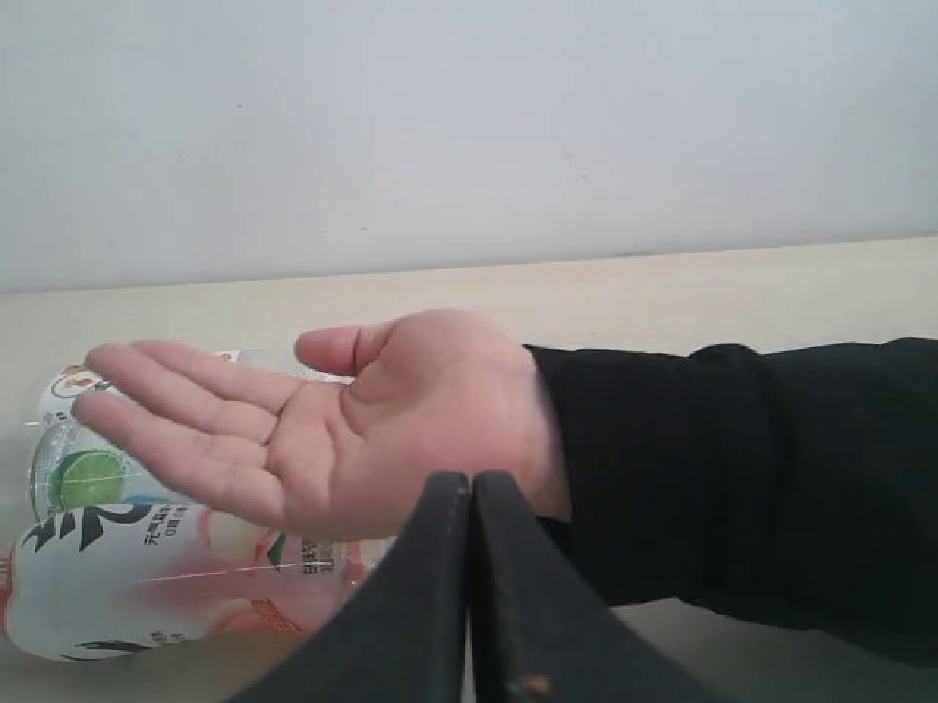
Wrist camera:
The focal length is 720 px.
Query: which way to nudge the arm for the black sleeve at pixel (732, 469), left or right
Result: Right
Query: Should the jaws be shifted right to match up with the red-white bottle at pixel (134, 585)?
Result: No
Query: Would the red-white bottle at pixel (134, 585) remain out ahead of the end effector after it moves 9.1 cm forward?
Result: Yes
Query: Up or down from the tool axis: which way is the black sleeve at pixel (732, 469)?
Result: Down
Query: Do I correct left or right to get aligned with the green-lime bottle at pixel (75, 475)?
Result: Left
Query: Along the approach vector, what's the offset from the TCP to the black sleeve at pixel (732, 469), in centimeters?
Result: About 7.9 cm
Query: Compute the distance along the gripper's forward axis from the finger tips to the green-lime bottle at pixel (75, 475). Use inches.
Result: About 8.7 in
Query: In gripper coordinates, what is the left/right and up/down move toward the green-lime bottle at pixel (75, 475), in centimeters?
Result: 19.7 cm left / 12.8 cm down
